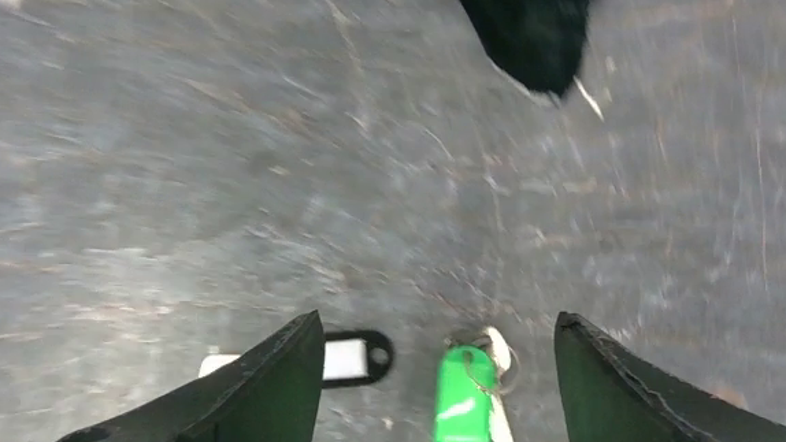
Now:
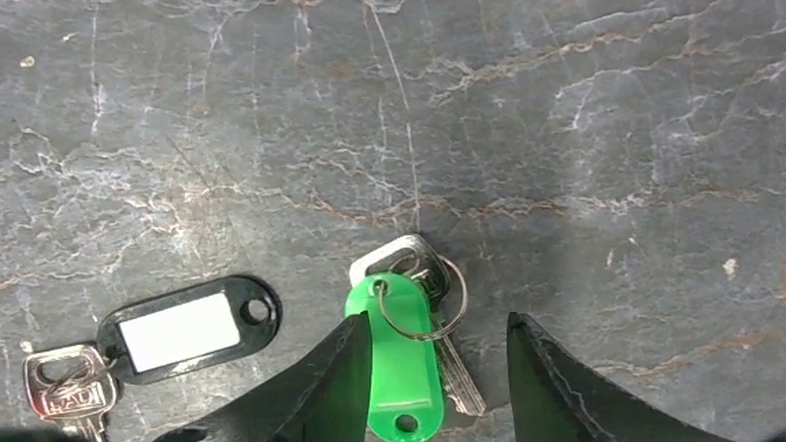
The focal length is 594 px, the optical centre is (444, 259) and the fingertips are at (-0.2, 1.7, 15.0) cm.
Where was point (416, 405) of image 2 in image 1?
[470, 441]
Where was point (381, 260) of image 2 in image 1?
[470, 340]
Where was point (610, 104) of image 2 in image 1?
[619, 273]
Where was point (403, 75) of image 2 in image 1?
[503, 230]
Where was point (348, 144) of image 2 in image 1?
[461, 262]
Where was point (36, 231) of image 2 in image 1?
[248, 274]
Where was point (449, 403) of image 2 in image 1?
out of view
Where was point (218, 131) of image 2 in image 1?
[384, 237]
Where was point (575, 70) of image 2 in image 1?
[602, 248]
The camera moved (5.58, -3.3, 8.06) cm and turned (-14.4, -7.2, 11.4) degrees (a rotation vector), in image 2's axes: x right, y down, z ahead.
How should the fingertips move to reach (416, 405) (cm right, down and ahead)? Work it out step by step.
In image 1: (470, 441)
Lens distortion: small
Without the rotation = (470, 441) rotated by (14.4, 7.2, -11.4) degrees = (563, 273)
Parallax in x = 563 - 416 = 147 px
Pixels from centre = 563 - 444 = 119 px
Depth = (focal length × move right - pixels from centre × move ahead) / parallax = (594 × 5.58 - 119 × 8.06) / 147 = (3314.52 - 959.14) / 147 = 2355.38 / 147 = 16.0 cm
Right of the camera = (x - centre x) × depth / focal length = (416 - 444) × 16.0 / 594 = -0.8 cm
Down from the camera = (y - centre y) × depth / focal length = (405 - 259) × 16.0 / 594 = 3.9 cm
From the fingertips = (right, down, depth) - fingertips = (-0.8, 3.9, 16.0) - (-0.2, 1.7, 15.0) = (-0.6, 2.2, 1.0) cm
Between the fingers? no
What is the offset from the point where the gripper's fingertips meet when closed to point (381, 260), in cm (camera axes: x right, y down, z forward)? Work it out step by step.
In image 1: (470, 340)
Lens distortion: small
Without the rotation = (470, 340) rotated by (14.4, 7.2, -11.4) degrees = (546, 176)
Parallax in x = 546 - 381 = 165 px
Pixels from centre = 546 - 444 = 102 px
Depth = (focal length × move right - pixels from centre × move ahead) / parallax = (594 × 5.58 - 102 × 8.06) / 165 = (3314.52 - 822.12) / 165 = 2492.4 / 165 = 15.1 cm
Right of the camera = (x - centre x) × depth / focal length = (381 - 444) × 15.1 / 594 = -1.6 cm
Down from the camera = (y - centre y) × depth / focal length = (260 - 259) × 15.1 / 594 = 0.0 cm
From the fingertips = (right, down, depth) - fingertips = (-1.6, 0.0, 15.1) - (-0.2, 1.7, 15.0) = (-1.4, -1.7, 0.1) cm
Between the fingers? maybe
